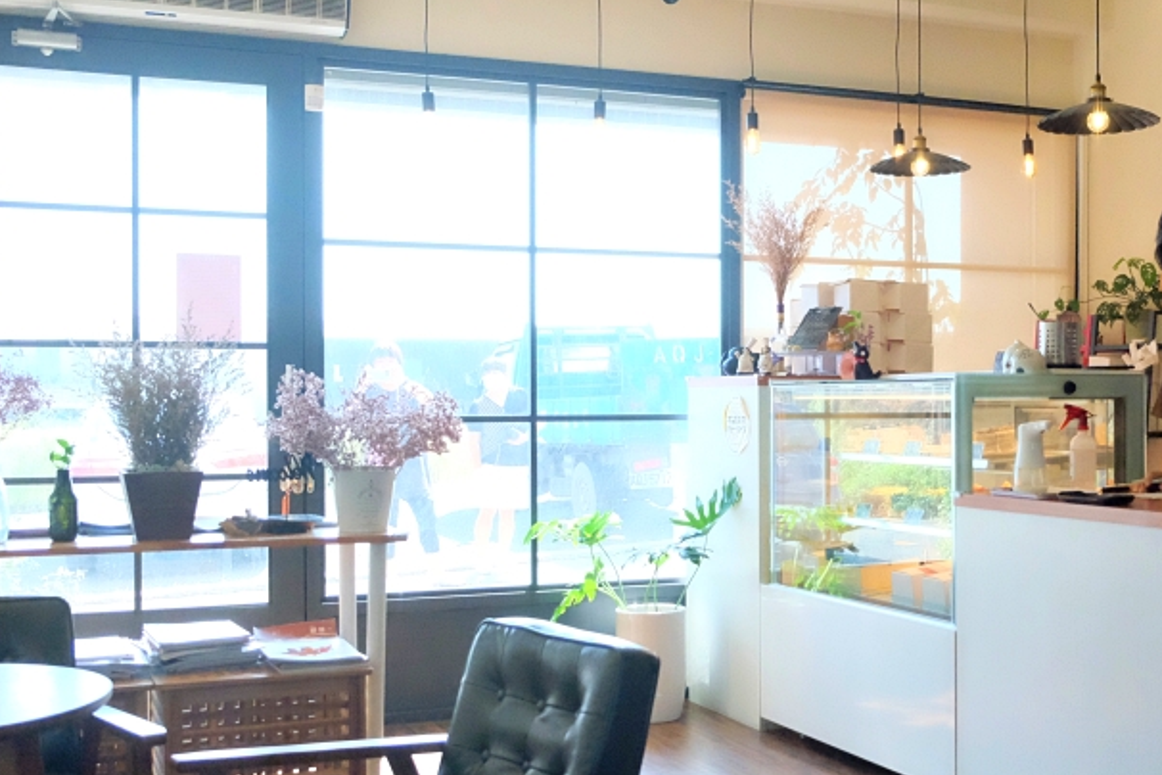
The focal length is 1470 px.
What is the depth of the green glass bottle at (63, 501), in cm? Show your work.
Edges: (63, 468), (63, 542)
True size ≈ 18.7 cm
Apparent size = 542 - 468 = 74 px
Distance from the camera = focal length × true size / apparent size = 1470 × 18.7 / 74 = 371.5 cm
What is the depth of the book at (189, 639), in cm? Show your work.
Edges: (141, 641), (250, 635)
True size ≈ 28.1 cm
Apparent size = √((250 - 141)² + (641 - 635)²) = 109 px
Distance from the camera = focal length × true size / apparent size = 1470 × 28.1 / 109 = 379.0 cm
